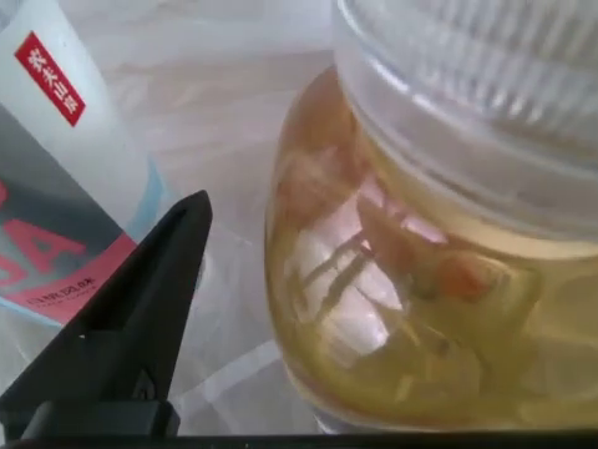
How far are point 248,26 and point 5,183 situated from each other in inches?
8.91

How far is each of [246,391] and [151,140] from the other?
0.148 metres

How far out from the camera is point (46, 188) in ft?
0.336

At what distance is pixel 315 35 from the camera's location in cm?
27.5

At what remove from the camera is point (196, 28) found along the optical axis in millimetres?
283

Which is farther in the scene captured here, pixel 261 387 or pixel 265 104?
pixel 265 104

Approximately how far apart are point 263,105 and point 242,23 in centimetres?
7.7

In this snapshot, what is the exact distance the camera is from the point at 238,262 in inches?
8.11

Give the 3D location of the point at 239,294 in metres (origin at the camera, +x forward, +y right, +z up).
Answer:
(0.199, -0.028, -0.034)

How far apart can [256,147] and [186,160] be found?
3.9cm

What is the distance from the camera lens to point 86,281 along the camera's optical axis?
126 millimetres

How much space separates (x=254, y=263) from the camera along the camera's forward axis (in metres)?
0.205

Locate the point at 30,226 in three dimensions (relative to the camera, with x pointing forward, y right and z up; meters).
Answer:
(0.105, -0.065, 0.000)

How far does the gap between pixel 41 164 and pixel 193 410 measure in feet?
0.401

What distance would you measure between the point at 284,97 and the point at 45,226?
0.172 metres

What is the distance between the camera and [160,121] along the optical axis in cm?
24.6

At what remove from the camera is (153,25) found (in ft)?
0.936

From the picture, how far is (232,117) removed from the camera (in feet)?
0.804

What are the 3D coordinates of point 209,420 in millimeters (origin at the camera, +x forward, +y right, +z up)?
(174, -37, -82)

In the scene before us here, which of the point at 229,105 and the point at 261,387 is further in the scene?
the point at 229,105

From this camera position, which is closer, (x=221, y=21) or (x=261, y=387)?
(x=261, y=387)
